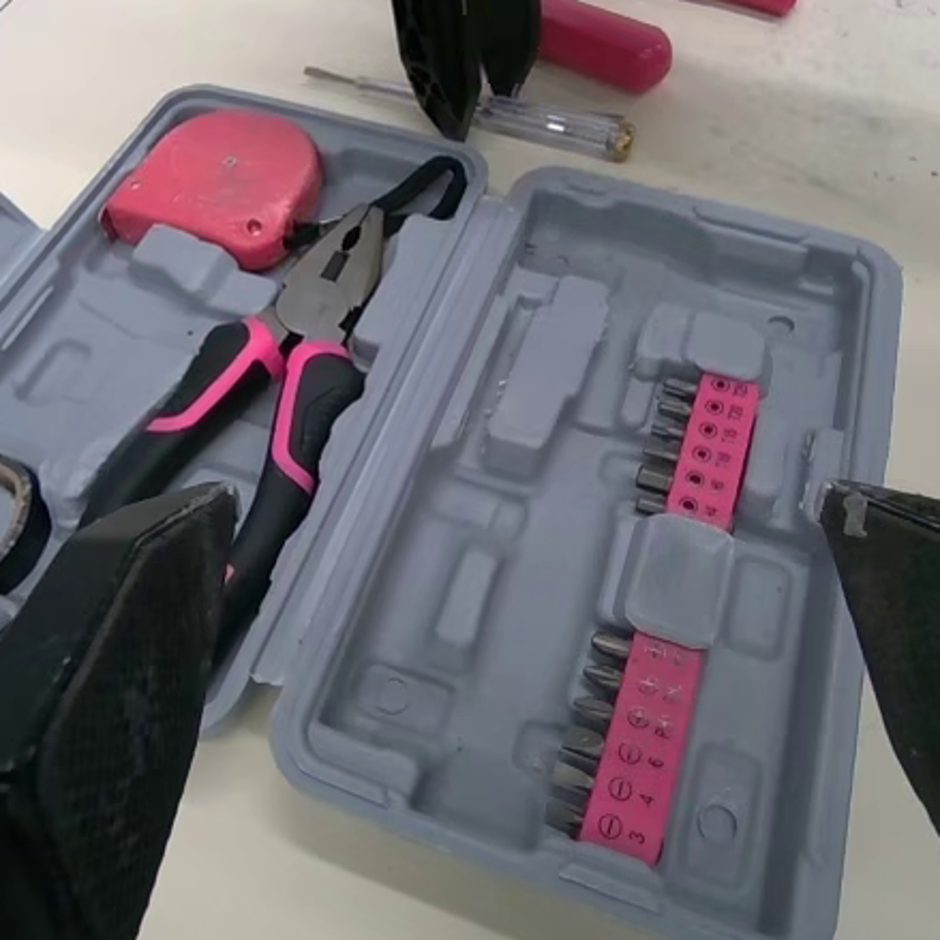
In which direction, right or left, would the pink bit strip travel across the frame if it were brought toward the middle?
left
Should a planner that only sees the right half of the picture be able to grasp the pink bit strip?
yes
